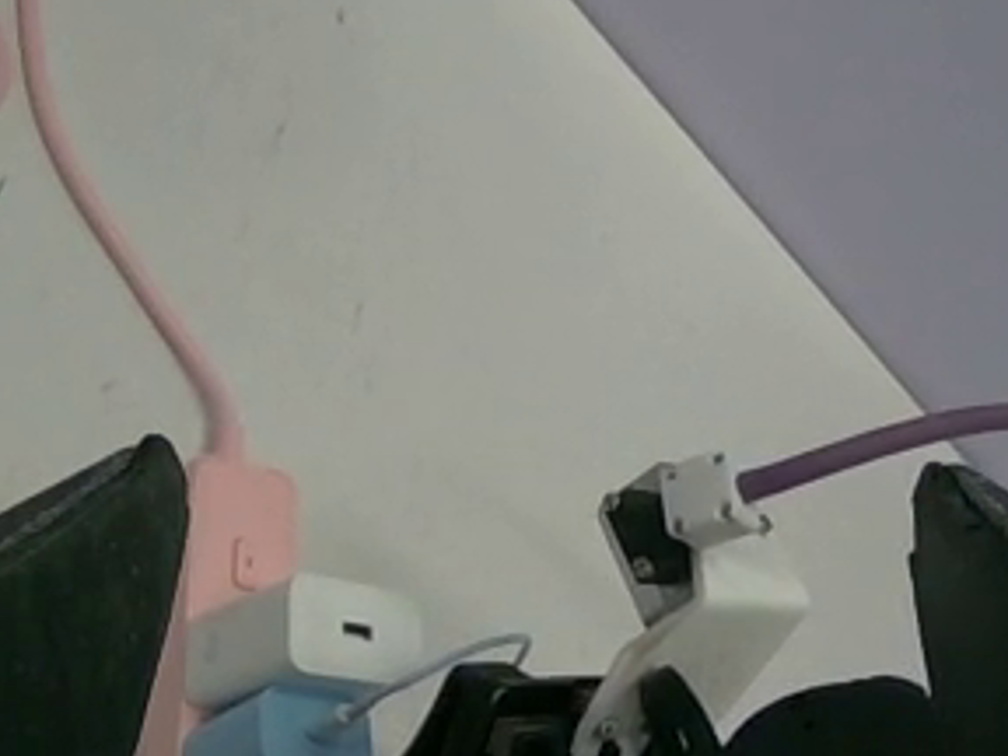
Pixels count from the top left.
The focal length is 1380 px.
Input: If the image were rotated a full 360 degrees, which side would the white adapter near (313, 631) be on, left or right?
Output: left
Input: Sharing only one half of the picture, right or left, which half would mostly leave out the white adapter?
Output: right
